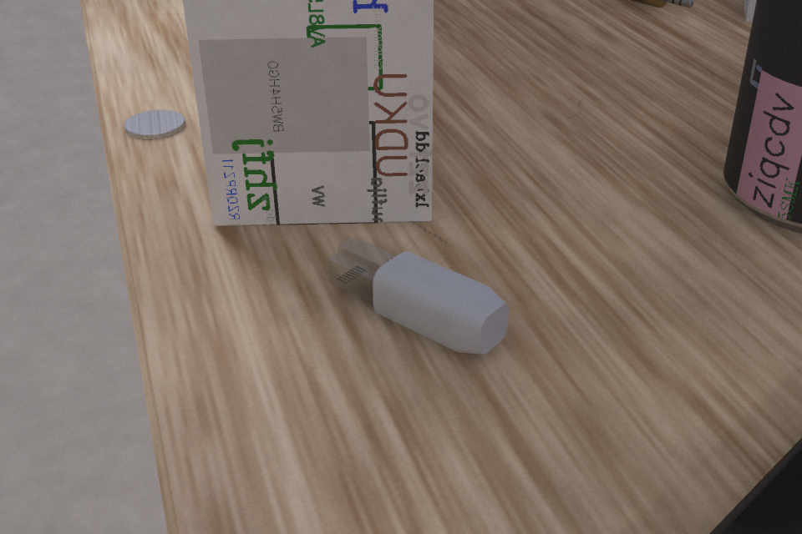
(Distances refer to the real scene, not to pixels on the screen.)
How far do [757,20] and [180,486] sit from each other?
0.182m

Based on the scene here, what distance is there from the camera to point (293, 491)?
0.180 m

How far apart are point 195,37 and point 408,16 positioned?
5.2 cm

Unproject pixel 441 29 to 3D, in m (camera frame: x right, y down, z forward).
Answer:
(0.017, -0.098, 0.395)

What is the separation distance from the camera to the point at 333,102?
0.243 metres

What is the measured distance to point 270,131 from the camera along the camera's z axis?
0.810 ft

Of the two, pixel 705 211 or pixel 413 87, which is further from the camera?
pixel 705 211

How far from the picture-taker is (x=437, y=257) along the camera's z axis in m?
0.248

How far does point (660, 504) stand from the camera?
6.95 inches

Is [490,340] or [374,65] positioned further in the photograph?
[374,65]

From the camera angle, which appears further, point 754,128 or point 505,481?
point 754,128

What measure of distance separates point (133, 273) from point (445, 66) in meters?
0.164

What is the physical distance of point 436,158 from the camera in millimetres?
296

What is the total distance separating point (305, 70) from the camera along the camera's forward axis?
238 millimetres

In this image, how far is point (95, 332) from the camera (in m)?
1.576

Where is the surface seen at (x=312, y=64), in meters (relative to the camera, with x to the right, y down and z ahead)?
(-0.022, -0.050, 0.237)
